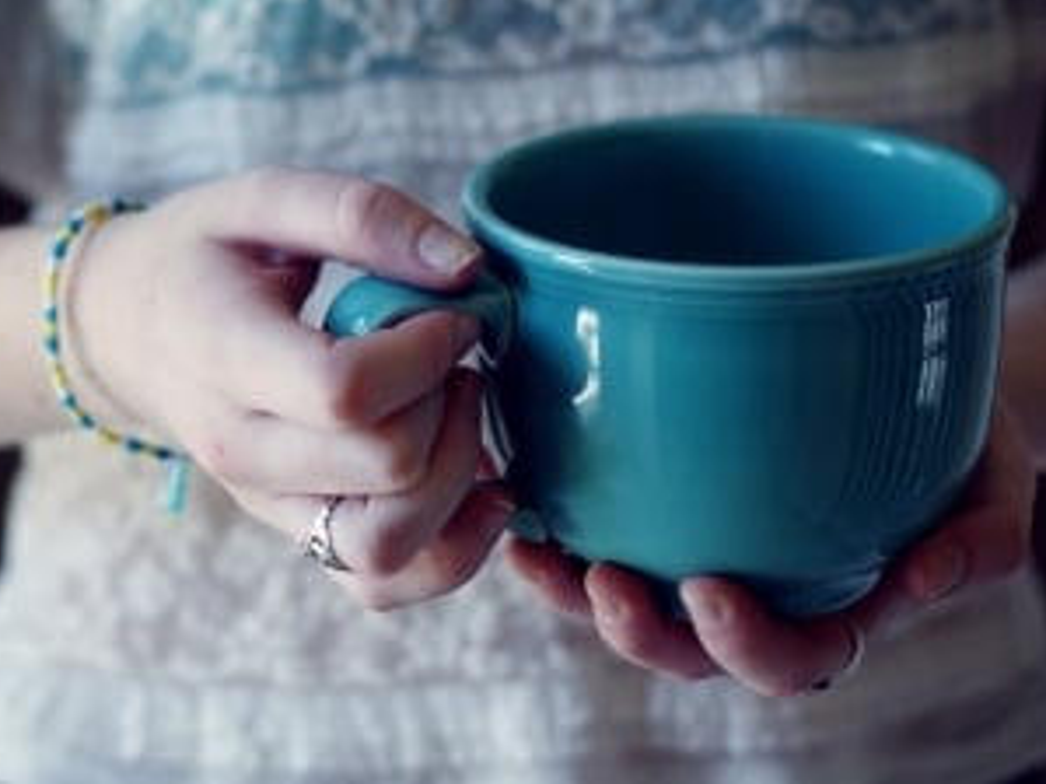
Would you say the beaded bracelet or the teal mug seen at (732,341) is farther from the camera?
Answer:
beaded bracelet
The teal mug seen at (732,341): how wide, in cm? Leave out the unit.
Answer:
9.2
Estimate the distance between the camera and the mug rim. Use cm. Leave out the unit.
Answer:
64.7
How long is the mug rim in reality, in cm? Leave out the unit.
Answer:
11.0
Please, the length of the beaded bracelet, in cm? Leave out the unit.
Answer:
6.8
